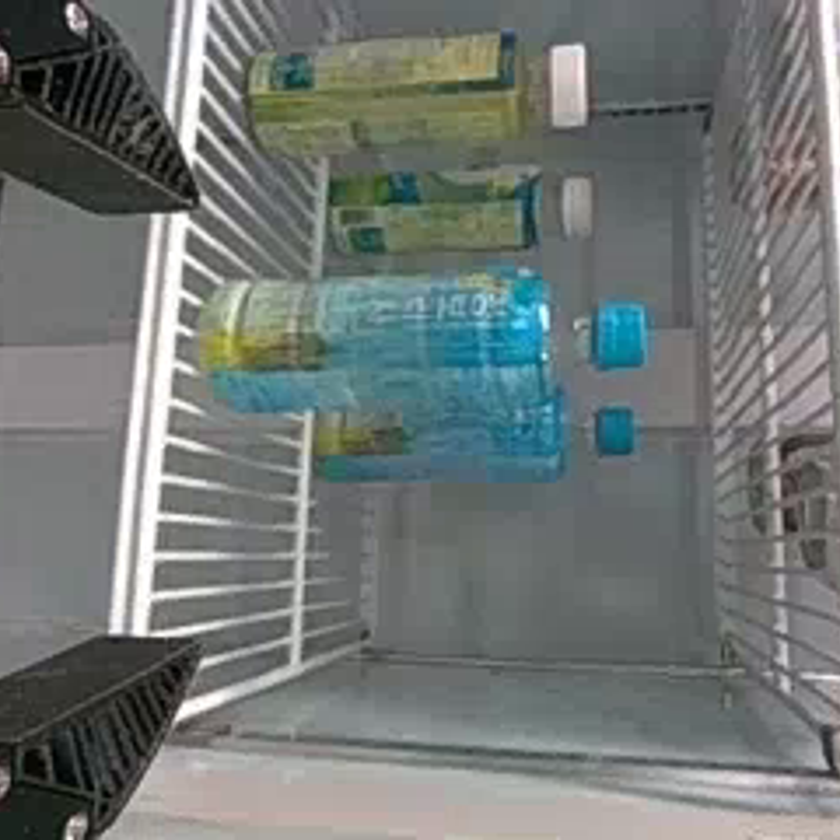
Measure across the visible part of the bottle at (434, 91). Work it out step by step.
Real size ≈ 17.4 cm
Opposite edges: (249, 104), (584, 81)
Size in pixels = √((584 - 249)² + (104 - 81)²) = 336 px
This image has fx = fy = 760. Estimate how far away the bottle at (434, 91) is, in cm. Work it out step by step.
Distance from the camera = focal length · real size / size in pixels = 760 · 17.4 / 336 = 39.4 cm
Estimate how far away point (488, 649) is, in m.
0.630
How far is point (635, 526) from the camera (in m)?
0.631
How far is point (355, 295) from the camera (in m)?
0.350
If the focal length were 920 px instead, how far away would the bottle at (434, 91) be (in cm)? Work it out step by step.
Distance from the camera = focal length · real size / size in pixels = 920 · 17.4 / 336 = 47.6 cm
